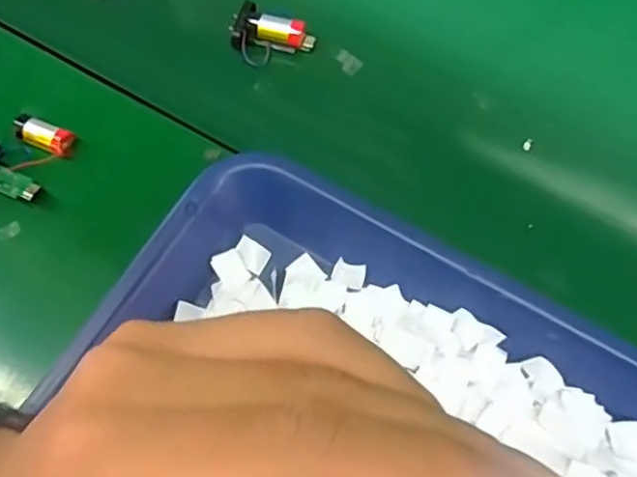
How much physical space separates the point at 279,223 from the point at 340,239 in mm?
35

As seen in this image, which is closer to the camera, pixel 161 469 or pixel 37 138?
pixel 161 469

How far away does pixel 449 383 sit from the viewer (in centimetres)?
34.5

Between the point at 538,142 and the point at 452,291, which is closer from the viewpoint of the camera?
the point at 452,291

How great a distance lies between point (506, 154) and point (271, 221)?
0.489ft

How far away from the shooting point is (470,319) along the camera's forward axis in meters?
0.351

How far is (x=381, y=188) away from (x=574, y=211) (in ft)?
0.369

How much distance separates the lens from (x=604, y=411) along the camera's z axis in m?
0.343

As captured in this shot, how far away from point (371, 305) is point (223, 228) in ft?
0.298

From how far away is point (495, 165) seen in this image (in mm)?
403

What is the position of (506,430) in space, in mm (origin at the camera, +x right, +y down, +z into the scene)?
(90, 91, 331)

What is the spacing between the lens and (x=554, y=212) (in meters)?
0.393

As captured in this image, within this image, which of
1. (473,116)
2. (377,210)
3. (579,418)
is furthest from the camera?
(473,116)

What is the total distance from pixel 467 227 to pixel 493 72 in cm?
11.2

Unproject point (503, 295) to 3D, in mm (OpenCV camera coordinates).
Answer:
(92, 28, 340)

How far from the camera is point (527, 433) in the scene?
32.9 cm

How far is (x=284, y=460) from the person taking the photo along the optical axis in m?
0.126

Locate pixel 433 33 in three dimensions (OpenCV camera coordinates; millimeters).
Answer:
(76, -137, 439)

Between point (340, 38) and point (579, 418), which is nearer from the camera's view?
point (579, 418)

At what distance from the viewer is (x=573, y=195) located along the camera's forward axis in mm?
396

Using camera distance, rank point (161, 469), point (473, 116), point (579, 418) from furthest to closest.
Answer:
1. point (473, 116)
2. point (579, 418)
3. point (161, 469)

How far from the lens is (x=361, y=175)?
39.4cm

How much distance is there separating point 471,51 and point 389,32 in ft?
0.181
